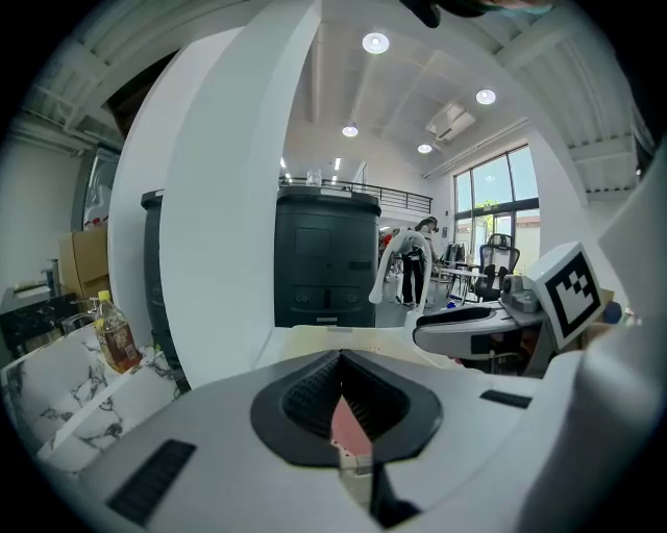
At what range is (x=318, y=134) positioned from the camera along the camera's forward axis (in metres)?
4.497

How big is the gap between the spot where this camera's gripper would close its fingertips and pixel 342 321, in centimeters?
64.8

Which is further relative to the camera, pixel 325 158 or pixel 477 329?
pixel 325 158

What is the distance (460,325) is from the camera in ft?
0.408

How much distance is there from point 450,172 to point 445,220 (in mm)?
1867

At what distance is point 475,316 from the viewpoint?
140 mm

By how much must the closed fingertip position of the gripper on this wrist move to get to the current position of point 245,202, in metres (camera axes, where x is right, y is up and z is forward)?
(-0.182, 0.184, 0.156)

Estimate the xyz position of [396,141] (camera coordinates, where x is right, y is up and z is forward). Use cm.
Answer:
(222.3, 474.5, 459.6)

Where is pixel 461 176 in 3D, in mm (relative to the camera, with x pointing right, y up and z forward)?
(4562, 3423, 4321)

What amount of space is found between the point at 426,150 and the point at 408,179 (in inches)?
51.44

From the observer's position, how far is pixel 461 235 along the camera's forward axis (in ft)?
15.159

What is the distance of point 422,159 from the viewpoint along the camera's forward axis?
4998 millimetres

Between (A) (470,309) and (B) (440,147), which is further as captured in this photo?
(B) (440,147)

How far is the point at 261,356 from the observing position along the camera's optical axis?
363 mm

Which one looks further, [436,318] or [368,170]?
[368,170]

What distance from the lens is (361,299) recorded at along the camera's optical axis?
743 mm

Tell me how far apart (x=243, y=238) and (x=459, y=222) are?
6586mm

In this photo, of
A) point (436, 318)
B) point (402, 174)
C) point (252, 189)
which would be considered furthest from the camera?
point (402, 174)

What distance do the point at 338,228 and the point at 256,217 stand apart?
0.396 metres

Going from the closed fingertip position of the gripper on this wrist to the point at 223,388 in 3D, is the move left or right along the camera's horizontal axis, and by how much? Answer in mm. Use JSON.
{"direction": "left", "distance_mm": 58}

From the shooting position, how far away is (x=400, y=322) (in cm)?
180.2

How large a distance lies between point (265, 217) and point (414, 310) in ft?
1.682

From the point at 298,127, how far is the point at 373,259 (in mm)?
6236

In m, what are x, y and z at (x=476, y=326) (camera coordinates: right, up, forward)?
(0.128, -0.051, 0.110)

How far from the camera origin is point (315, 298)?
0.693 m

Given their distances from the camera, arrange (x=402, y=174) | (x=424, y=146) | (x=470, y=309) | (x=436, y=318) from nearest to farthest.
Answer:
(x=470, y=309) → (x=436, y=318) → (x=424, y=146) → (x=402, y=174)

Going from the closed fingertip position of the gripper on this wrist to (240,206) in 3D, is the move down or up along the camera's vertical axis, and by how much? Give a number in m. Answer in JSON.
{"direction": "up", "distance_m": 0.173}
